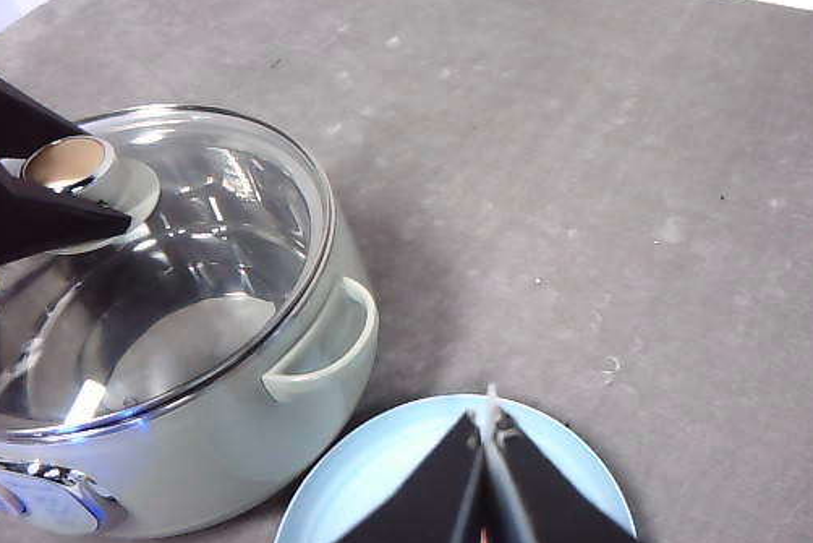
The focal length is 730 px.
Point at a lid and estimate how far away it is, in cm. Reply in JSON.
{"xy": [72, 342], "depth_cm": 47.3}
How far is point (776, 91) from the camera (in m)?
0.646
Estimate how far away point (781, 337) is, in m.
0.488
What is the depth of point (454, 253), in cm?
55.9
